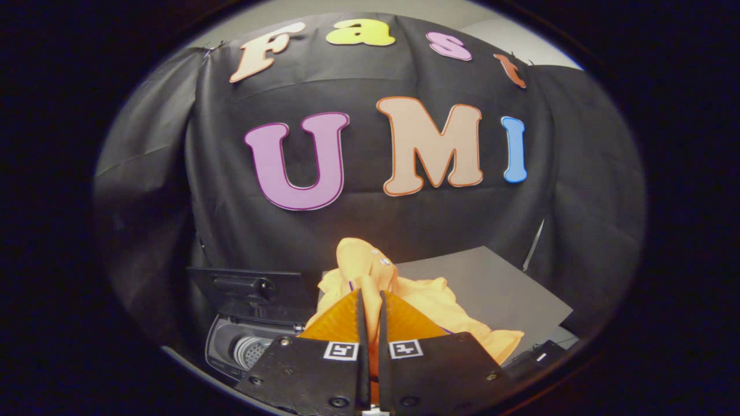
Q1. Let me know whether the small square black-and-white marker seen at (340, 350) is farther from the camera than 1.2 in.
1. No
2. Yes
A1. 2. Yes

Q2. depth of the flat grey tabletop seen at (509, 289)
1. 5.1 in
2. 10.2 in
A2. 2. 10.2 in

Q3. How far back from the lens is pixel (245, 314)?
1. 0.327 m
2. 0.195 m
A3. 1. 0.327 m

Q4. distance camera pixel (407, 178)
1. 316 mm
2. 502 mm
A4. 2. 502 mm

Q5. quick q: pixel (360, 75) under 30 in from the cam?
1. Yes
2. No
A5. 1. Yes

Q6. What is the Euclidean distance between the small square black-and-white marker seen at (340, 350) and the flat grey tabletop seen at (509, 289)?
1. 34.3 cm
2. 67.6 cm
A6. 1. 34.3 cm

